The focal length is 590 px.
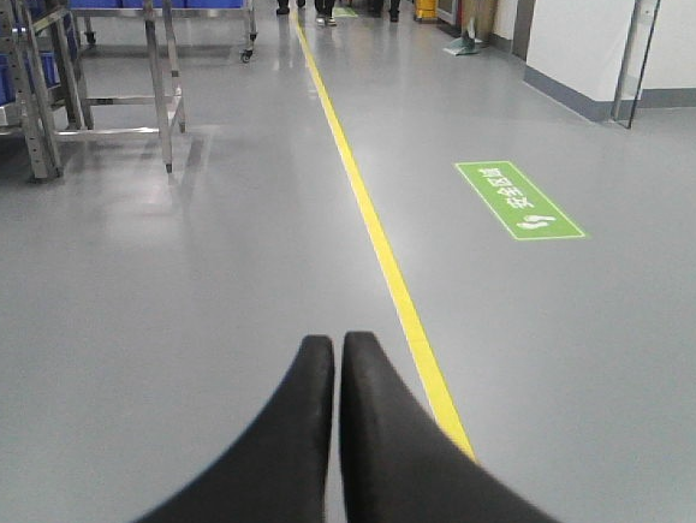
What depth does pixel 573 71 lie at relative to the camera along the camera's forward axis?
3.497m

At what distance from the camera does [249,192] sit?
2401 mm

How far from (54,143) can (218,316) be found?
4.323 feet

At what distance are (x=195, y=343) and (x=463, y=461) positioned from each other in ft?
5.142

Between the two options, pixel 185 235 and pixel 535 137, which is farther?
pixel 535 137

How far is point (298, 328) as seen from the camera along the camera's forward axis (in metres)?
1.638

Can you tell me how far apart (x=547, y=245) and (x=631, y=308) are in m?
0.389

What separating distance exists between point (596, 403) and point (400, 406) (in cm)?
148.9

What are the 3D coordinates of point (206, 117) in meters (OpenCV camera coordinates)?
(-0.787, -0.802, 3.264)

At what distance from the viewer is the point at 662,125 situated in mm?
3277

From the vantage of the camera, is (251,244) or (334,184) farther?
(334,184)

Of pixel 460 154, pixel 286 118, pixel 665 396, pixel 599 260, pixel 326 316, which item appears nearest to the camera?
pixel 665 396

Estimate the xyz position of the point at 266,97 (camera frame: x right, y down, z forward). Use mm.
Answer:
(-501, -1005, 3604)

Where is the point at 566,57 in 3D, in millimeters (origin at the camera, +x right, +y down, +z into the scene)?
(1317, -1232, 3556)

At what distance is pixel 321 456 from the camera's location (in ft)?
0.261

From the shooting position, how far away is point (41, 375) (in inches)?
57.47

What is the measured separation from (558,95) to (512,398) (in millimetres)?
2770

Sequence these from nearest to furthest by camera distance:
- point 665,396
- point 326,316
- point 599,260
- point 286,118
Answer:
point 665,396 < point 326,316 < point 599,260 < point 286,118

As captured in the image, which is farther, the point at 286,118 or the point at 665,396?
the point at 286,118

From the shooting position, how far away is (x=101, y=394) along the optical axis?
55.39 inches

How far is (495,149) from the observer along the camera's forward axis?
114.40 inches

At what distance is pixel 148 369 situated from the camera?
4.877 feet

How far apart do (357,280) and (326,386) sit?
5.773 ft
